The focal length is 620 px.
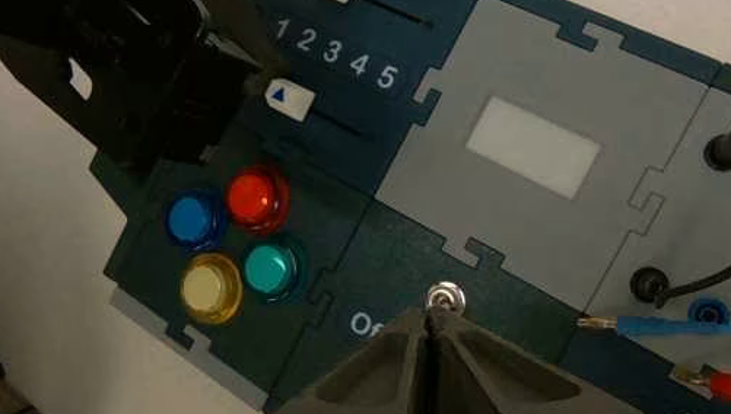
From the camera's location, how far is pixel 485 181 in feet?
0.84

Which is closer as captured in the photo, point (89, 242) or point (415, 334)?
point (415, 334)

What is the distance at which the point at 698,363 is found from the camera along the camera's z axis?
0.22 m

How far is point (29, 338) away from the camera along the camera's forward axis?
1.462ft

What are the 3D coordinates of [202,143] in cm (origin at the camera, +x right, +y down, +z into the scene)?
(-4.7, -1.8, 18.0)

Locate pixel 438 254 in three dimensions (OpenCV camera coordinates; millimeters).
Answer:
(31, 20, 260)

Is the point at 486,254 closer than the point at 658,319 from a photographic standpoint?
No

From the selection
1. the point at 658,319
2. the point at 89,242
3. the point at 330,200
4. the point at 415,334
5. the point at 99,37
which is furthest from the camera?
the point at 89,242

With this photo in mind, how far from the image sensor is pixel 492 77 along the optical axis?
10.27 inches

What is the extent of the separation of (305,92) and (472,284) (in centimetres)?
11.4

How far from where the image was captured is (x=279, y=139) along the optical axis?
0.953 ft

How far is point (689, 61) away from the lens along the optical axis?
23.6cm

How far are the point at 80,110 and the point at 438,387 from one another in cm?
12.9

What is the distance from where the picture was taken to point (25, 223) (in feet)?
1.50

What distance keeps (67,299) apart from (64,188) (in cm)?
7.8

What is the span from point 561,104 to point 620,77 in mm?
25

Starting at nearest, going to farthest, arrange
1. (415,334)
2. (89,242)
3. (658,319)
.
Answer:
(415,334)
(658,319)
(89,242)

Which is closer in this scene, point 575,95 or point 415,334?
point 415,334

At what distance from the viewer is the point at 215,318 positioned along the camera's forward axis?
28.8 centimetres

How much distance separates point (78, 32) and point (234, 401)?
26.2 cm

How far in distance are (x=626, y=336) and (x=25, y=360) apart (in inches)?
16.08

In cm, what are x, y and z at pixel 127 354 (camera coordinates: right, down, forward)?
(-15.8, 9.9, 41.4)

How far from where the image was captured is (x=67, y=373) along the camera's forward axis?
1.411 ft
